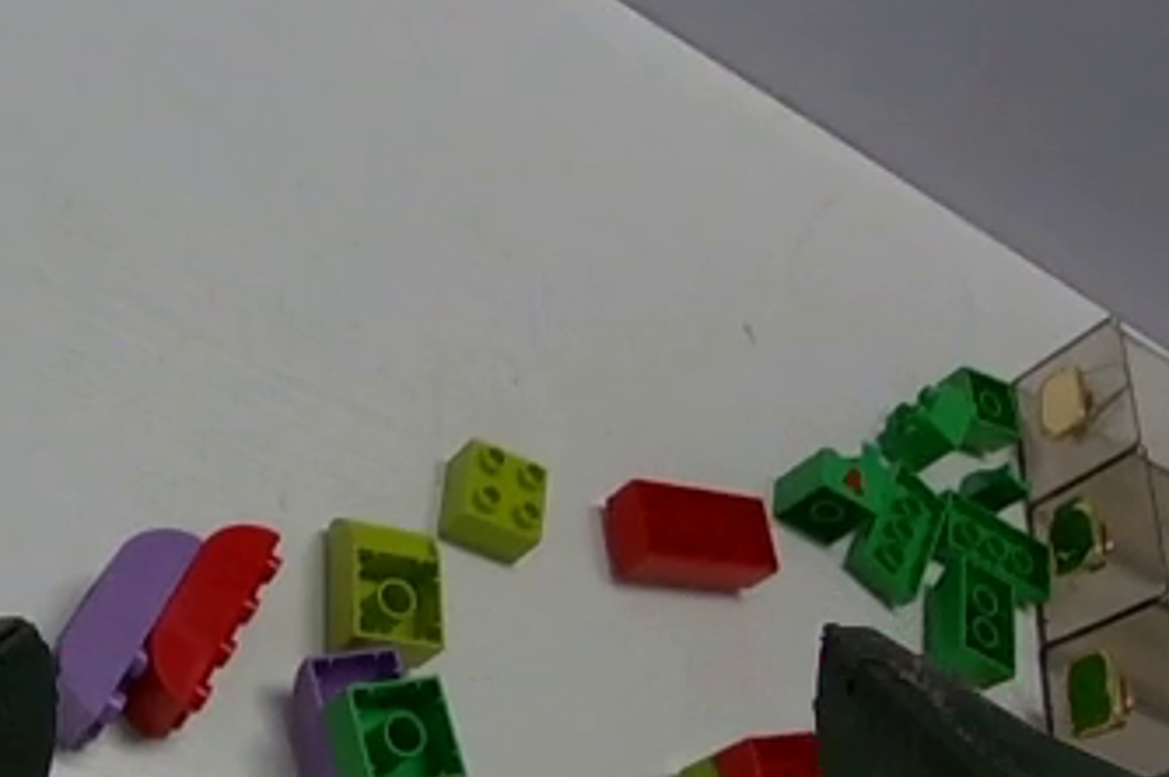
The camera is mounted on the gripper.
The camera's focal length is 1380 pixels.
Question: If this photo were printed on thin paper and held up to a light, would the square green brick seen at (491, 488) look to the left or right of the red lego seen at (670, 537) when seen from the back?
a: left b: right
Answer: b

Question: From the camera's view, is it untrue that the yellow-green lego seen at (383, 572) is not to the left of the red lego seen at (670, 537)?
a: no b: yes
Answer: b

